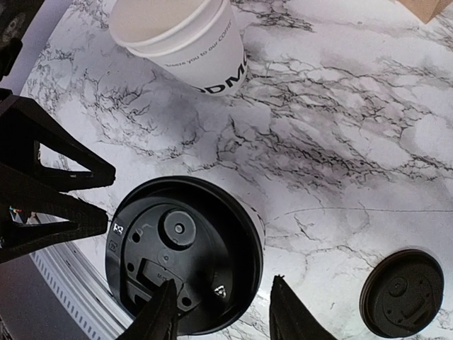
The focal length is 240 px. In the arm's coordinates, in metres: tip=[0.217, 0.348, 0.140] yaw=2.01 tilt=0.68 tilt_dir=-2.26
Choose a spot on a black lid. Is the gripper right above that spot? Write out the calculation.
Black lid: at (180, 229)
Going straight down, the gripper lands at: (225, 289)
Gap right in the picture ~ -0.023 m
Gap up in the picture ~ 0.025 m
Picture right, in the arm's axes = (cos(yaw), sin(yaw)) = (cos(2.01), sin(2.01)) = (-0.425, 0.905)
Picture up, in the arm's axes = (-sin(yaw), cos(yaw)) = (-0.905, -0.425)
Move = gap right * picture right + gap up * picture up = -0.023 * (-0.425, 0.905) + 0.025 * (-0.905, -0.425) = (-0.013, -0.031) m
New position = tip + move = (0.217, 0.348) + (-0.013, -0.031) = (0.204, 0.317) m
Distance to move = sqrt((-0.013)**2 + (-0.031)**2) = 0.034 m
Lined up (within 0.02 m)? 0.034 >= 0.02, so no
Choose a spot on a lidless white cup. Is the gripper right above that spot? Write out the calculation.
Lidless white cup: at (202, 49)
Going straight down, the gripper lands at: (225, 289)
Gap right in the picture ~ -0.026 m
Gap up in the picture ~ 0.140 m
Picture right, in the arm's axes = (cos(yaw), sin(yaw)) = (cos(2.01), sin(2.01)) = (-0.425, 0.905)
Picture up, in the arm's axes = (-sin(yaw), cos(yaw)) = (-0.905, -0.425)
Move = gap right * picture right + gap up * picture up = -0.026 * (-0.425, 0.905) + 0.140 * (-0.905, -0.425) = (-0.116, -0.083) m
New position = tip + move = (0.217, 0.348) + (-0.116, -0.083) = (0.101, 0.265) m
Distance to move = sqrt((-0.116)**2 + (-0.083)**2) = 0.143 m
Lined up (within 0.02 m)? 0.143 >= 0.02, so no
